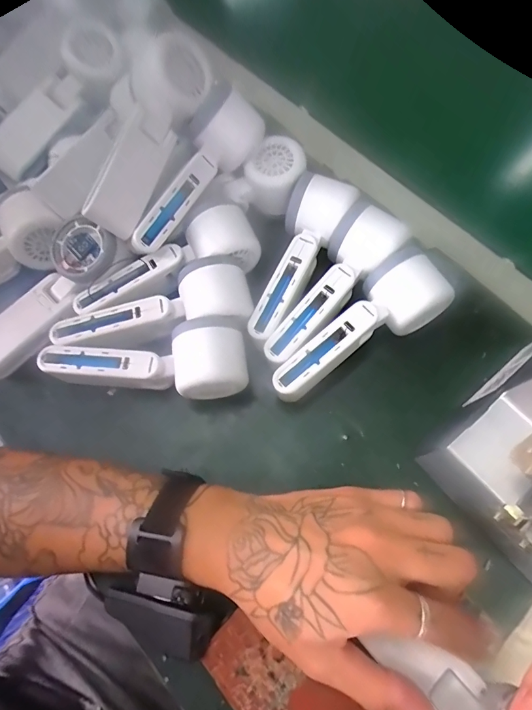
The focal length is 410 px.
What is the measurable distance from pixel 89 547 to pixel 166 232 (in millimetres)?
241

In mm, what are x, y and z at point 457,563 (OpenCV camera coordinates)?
(103, 112, 221)

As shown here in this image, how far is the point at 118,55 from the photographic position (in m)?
0.404

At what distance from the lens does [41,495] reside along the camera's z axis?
0.881 ft

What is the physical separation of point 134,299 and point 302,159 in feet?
0.641

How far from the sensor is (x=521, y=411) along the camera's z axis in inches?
10.14

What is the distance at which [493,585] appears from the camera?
297 mm

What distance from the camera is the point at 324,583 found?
0.704 ft

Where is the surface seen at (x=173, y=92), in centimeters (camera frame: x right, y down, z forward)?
(-7.7, -21.9, 34.2)

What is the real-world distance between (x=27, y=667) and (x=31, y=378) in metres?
0.280

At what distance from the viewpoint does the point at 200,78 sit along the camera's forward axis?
34.4 centimetres

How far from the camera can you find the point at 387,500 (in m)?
0.260

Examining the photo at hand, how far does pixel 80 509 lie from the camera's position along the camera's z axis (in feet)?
0.869

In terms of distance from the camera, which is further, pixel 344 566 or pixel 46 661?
pixel 46 661

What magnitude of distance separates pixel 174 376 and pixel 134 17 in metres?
0.385

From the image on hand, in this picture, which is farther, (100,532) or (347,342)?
(347,342)

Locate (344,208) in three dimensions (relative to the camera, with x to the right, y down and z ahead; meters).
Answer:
(0.069, -0.128, 0.358)

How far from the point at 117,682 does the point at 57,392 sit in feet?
0.924

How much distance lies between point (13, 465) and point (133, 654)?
262 mm

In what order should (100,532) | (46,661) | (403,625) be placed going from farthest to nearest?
(46,661) → (100,532) → (403,625)

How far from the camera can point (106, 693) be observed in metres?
0.380

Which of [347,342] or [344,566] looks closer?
[344,566]

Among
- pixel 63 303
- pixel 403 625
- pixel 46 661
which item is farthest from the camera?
pixel 46 661
